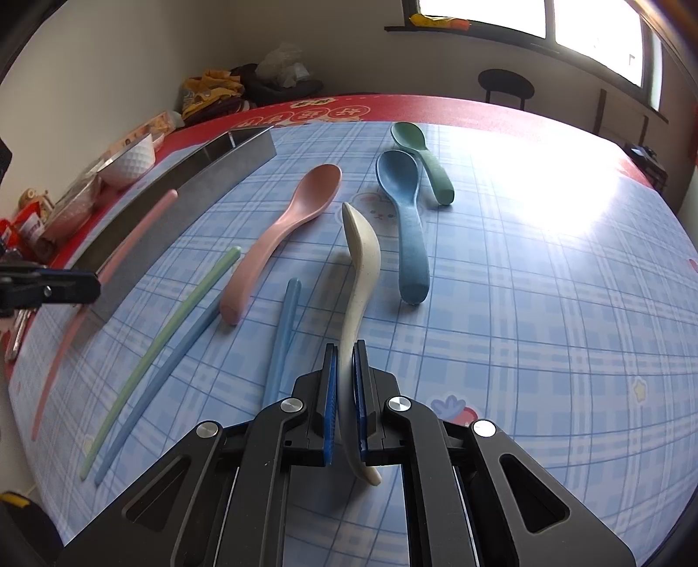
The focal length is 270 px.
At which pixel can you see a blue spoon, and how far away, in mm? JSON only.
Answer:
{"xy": [403, 217], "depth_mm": 162}

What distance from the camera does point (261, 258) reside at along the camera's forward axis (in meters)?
0.156

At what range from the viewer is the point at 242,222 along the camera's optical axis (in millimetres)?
216

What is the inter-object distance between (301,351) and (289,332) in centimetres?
1.3

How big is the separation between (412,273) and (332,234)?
73 mm

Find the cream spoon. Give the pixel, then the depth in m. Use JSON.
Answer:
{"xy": [359, 261], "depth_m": 0.128}

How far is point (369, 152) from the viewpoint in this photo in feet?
0.872

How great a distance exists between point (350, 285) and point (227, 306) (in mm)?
74

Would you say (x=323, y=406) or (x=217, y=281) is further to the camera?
(x=217, y=281)

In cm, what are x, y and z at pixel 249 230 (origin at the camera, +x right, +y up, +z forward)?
(-7.7, 4.9, 20.7)

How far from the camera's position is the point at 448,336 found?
129mm

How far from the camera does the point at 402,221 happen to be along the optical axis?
0.522 ft

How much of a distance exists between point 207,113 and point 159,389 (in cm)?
91.5

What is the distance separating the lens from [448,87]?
861 millimetres

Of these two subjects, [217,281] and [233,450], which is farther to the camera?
[217,281]

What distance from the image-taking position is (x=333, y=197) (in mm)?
196

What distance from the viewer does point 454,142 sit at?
0.870 ft

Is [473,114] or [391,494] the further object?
[473,114]

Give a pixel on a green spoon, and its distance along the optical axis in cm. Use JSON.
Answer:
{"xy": [438, 179], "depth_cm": 19.0}

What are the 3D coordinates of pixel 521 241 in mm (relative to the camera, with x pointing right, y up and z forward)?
(126, 34, 160)

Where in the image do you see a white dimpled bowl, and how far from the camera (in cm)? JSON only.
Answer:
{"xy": [130, 157], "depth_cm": 35.2}
